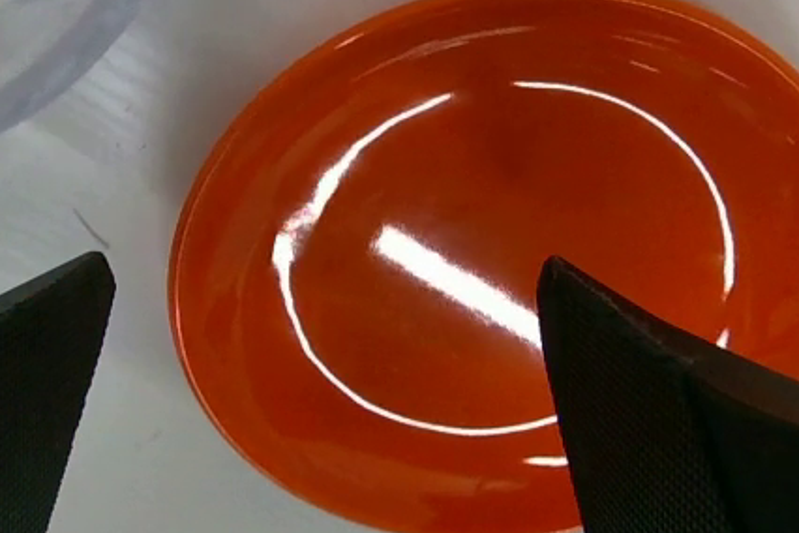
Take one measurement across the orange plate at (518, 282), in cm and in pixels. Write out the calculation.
True span ≈ 14.7 cm
Opposite edges: (220, 429), (793, 71)
Apparent span = √((793 - 220)² + (429 - 71)²) = 676 px
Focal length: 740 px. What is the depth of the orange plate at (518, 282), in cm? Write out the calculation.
Depth = focal length · true span / apparent span = 740 · 14.7 / 676 = 16.1 cm
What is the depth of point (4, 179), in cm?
16.8
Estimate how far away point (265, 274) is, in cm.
17.4
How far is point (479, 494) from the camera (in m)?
0.202
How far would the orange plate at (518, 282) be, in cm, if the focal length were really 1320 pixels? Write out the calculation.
Depth = focal length · true span / apparent span = 1320 · 14.7 / 676 = 28.7 cm
